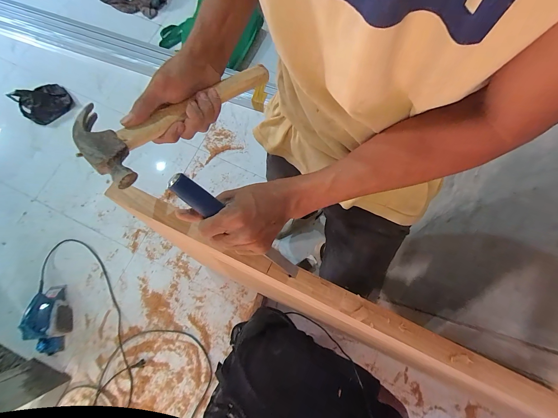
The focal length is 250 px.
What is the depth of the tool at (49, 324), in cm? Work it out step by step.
Edges: (50, 287), (50, 355)
Actual size across the line of sight ≈ 28.9 cm
Size in the image = 355 − 287 = 68 px
Distance from the camera = focal length × actual size / size in the image = 250 × 28.9 / 68 = 106.2 cm
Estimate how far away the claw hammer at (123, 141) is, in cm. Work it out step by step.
Edges: (72, 140), (265, 95)
Actual size across the line of sight ≈ 26.5 cm
Size in the image = √((265 − 72)² + (140 − 95)²) = 198 px
Distance from the camera = focal length × actual size / size in the image = 250 × 26.5 / 198 = 33.5 cm
